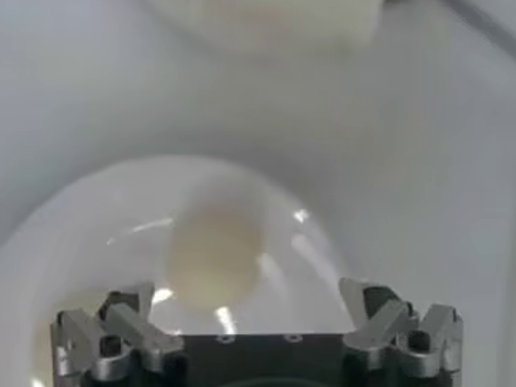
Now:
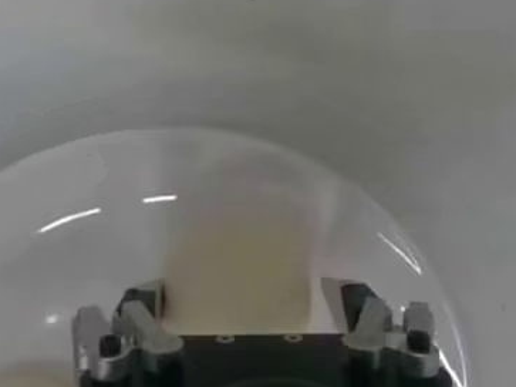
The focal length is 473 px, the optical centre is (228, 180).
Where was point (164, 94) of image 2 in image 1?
[172, 144]
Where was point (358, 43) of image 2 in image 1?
[289, 121]
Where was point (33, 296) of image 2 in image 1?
[89, 256]
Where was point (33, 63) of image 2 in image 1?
[99, 121]
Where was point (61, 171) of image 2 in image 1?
[112, 185]
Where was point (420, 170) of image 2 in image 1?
[321, 199]
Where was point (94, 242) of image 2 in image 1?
[127, 227]
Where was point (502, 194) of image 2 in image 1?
[372, 218]
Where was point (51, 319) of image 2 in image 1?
[98, 271]
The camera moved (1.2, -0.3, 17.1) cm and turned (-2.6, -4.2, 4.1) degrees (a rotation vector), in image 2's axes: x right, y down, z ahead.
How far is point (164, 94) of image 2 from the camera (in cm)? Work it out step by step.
In image 1: (172, 144)
Lens distortion: small
Without the rotation = (172, 144) rotated by (2.6, 4.2, -4.1) degrees = (204, 125)
Parallax in x = 204 - 164 = 40 px
Pixels from centre = 204 - 228 = -24 px
Depth = (focal length * move right - pixels from centre * move ahead) / parallax = (473 * 1.2 - (-24) * 17.1) / 40 = (567.6 - (-410.4)) / 40 = 978 / 40 = 24.4 cm
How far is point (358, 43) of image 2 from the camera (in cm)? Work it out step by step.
In image 1: (289, 121)
Lens distortion: small
Without the rotation = (289, 121) rotated by (2.6, 4.2, -4.1) degrees = (320, 93)
Parallax in y = 93 - 43 = 50 px
Pixels from centre = 93 - 180 = -87 px
Depth = (focal length * move down - pixels from centre * move ahead) / parallax = (473 * (-0.3) - (-87) * 17.1) / 50 = (-141.9 - (-1487.7)) / 50 = 1345.8 / 50 = 26.9 cm
